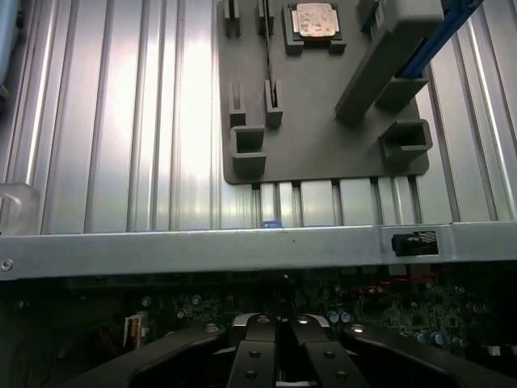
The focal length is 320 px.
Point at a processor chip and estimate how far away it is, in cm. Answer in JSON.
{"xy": [315, 19], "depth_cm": 34.1}
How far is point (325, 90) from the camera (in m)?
0.338
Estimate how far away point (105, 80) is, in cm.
33.6
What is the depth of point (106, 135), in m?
0.319
